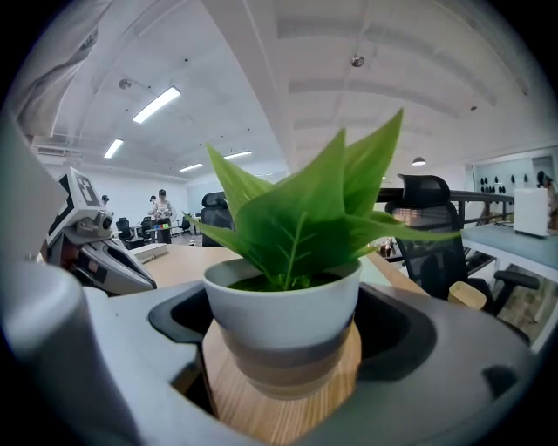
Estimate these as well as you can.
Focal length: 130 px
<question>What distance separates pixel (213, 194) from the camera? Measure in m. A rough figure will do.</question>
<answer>1.36</answer>
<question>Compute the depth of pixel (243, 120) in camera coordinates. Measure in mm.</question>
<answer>3347</answer>
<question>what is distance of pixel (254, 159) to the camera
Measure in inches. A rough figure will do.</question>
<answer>204</answer>
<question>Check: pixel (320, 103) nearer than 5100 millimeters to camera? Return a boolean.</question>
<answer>True</answer>
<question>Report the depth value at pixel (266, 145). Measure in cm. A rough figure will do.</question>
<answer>499</answer>
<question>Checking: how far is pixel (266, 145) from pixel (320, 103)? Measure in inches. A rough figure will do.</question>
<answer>113</answer>
